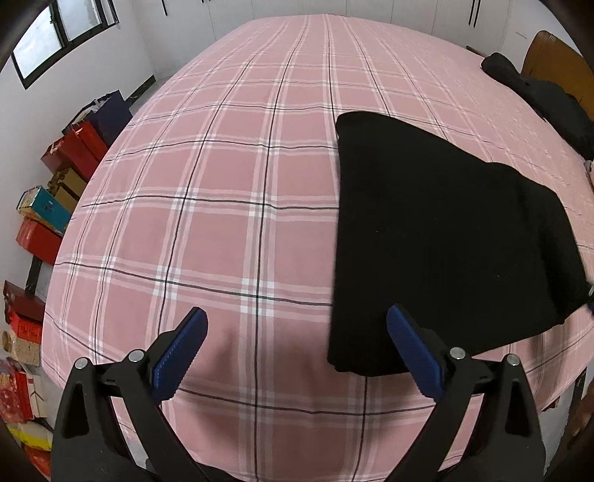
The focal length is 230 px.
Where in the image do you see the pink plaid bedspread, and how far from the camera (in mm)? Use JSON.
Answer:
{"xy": [223, 166], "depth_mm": 238}

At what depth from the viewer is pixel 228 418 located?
13.2 centimetres

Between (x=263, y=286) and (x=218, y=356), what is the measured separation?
2.71 inches

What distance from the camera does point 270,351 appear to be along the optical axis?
158 millimetres

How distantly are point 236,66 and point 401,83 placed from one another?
1.159 feet

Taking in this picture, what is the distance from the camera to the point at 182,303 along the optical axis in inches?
6.80

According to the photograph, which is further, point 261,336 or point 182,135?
point 182,135

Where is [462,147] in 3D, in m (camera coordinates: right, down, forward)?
(0.245, -0.139, 0.251)

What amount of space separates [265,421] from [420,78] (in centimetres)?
62.4

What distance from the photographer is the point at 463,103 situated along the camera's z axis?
0.318 metres

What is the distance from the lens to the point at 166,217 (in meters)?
0.210

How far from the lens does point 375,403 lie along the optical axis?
136 mm

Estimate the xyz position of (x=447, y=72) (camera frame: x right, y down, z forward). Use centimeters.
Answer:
(42.8, -47.9, 40.3)

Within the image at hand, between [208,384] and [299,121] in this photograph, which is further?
[299,121]

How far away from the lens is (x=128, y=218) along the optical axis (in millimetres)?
212

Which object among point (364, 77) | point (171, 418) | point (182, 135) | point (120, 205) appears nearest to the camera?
point (171, 418)

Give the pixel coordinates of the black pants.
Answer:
[427, 230]

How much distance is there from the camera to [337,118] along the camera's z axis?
0.273 m

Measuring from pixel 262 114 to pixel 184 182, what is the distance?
14.7 cm
